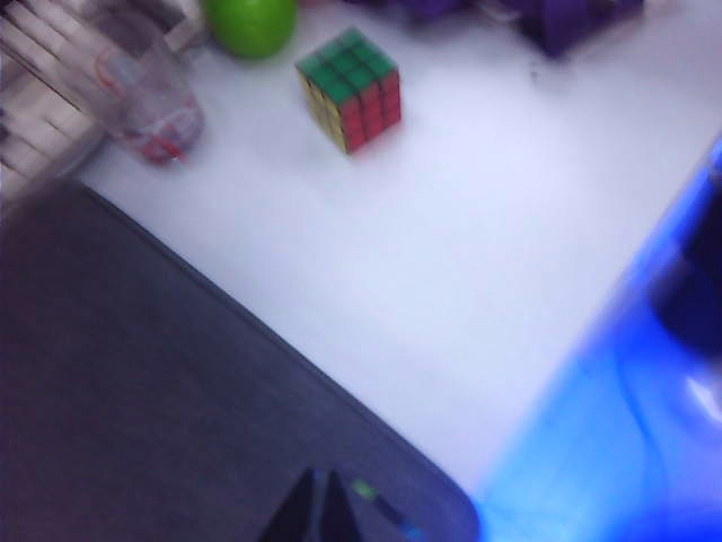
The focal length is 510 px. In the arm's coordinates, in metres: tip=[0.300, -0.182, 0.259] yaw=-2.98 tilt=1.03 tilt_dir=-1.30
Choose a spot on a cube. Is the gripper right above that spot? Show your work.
Cube: pixel (350, 79)
Going straight down, the gripper lands at: (420, 533)
Gap right in the picture ≈ -0.038 m
Gap up in the picture ≈ 0.293 m
Picture right, in the arm's axes = (cos(yaw), sin(yaw)) = (cos(-2.98), sin(-2.98)) = (-0.987, -0.161)
Picture up, in the arm's axes = (-sin(yaw), cos(yaw)) = (0.161, -0.987)
Move = gap right × picture right + gap up × picture up = -0.038 × (-0.987, -0.161) + 0.293 × (0.161, -0.987) = (0.085, -0.283) m
Target = tip + move = (0.300, -0.182) + (0.085, -0.283) = (0.385, -0.465) m
Distance to move = √(0.085² + (-0.283)²) = 0.295 m
Lined up (within 0.02 m)? 0.295 ≥ 0.02, so no
